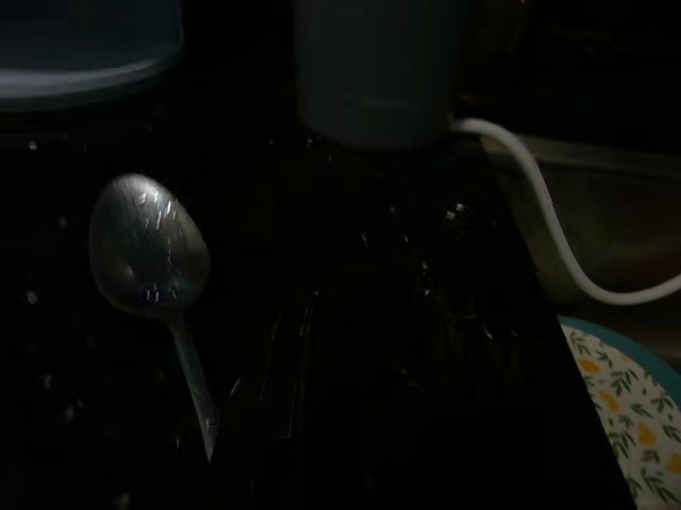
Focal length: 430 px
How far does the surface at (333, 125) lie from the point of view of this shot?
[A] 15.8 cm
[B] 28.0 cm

B

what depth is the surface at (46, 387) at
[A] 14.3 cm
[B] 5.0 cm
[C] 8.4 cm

A

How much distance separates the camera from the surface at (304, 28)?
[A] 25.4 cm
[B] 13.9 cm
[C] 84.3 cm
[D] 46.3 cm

A

